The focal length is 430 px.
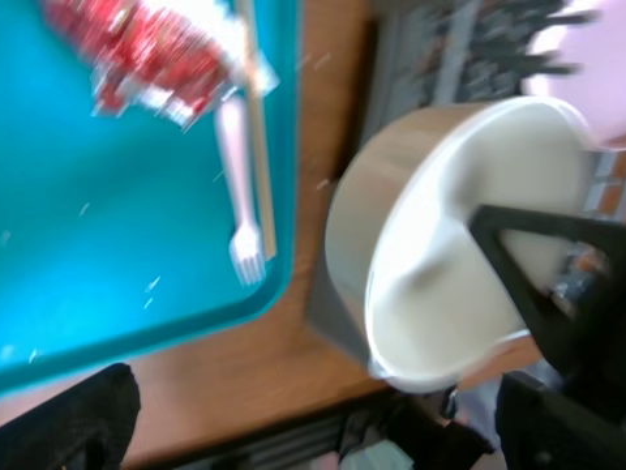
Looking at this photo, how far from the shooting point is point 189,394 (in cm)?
40.2

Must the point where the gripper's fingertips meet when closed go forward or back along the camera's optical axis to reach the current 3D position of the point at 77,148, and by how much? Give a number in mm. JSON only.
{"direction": "forward", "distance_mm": 185}

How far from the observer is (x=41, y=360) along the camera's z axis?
12.09 inches

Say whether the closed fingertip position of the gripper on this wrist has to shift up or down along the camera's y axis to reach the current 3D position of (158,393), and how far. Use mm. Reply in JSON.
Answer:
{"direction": "down", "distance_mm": 109}

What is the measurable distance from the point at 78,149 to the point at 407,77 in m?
0.255

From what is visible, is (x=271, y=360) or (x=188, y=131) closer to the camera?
(x=188, y=131)

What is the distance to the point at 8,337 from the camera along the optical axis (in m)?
0.291

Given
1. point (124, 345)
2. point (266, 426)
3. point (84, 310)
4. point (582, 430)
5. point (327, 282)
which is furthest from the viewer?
point (266, 426)

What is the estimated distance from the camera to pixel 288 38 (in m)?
0.331

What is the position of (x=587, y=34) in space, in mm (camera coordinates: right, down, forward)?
(303, -221, 460)

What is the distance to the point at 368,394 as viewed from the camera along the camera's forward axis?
1.834 ft

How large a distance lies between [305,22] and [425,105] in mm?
120

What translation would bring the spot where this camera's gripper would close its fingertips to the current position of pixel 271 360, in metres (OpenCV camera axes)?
(-0.044, 0.100, 0.356)

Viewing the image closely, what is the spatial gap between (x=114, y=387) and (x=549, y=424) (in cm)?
8.3

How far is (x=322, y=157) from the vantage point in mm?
404

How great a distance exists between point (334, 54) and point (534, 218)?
25.5 cm

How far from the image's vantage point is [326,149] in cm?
40.4

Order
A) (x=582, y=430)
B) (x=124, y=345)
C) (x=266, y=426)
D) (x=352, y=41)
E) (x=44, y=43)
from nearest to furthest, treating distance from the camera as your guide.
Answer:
(x=582, y=430) → (x=44, y=43) → (x=124, y=345) → (x=352, y=41) → (x=266, y=426)

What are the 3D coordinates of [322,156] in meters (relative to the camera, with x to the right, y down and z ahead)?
(0.009, -0.075, 0.404)

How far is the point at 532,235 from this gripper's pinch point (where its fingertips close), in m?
0.142

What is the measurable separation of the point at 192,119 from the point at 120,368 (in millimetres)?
254

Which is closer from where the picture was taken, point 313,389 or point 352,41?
point 352,41

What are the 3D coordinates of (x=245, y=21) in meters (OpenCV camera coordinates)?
(-0.049, -0.155, 0.307)

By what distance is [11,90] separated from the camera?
25.1cm

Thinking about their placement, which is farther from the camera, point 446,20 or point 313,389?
point 313,389

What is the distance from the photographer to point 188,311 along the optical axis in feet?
1.202

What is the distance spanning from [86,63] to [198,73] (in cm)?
8.0
